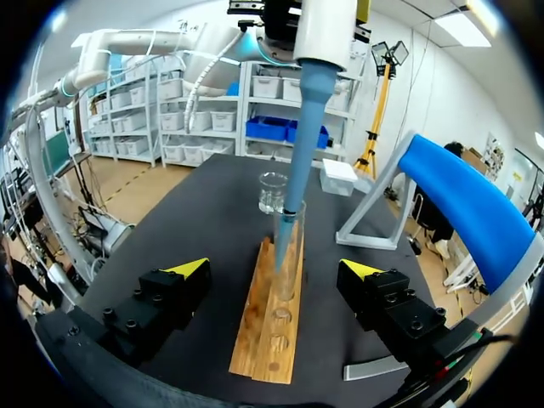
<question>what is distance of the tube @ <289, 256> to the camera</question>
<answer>13.1 centimeters</answer>
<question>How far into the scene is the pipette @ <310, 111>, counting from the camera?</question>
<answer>7.1 centimeters</answer>
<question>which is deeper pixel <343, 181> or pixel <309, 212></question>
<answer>Pixel <343, 181></answer>
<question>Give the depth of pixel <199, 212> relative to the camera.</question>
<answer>40.5 centimeters</answer>
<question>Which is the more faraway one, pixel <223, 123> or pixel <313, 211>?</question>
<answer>Pixel <223, 123></answer>
